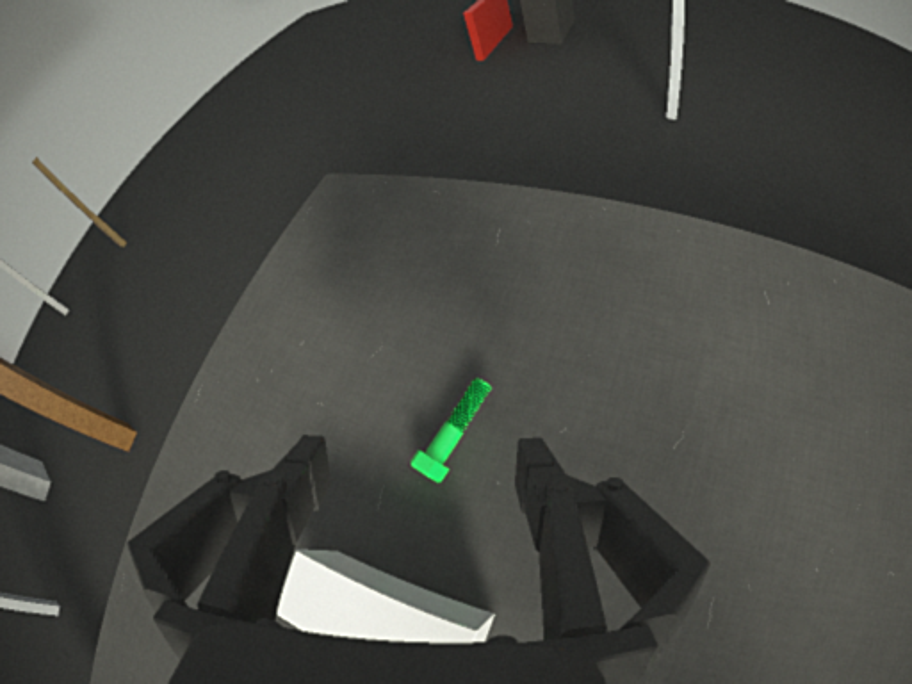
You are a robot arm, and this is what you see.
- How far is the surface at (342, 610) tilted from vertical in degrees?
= 90
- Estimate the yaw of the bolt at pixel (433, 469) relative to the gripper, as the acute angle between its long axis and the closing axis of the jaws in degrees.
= 56
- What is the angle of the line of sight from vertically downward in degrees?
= 31
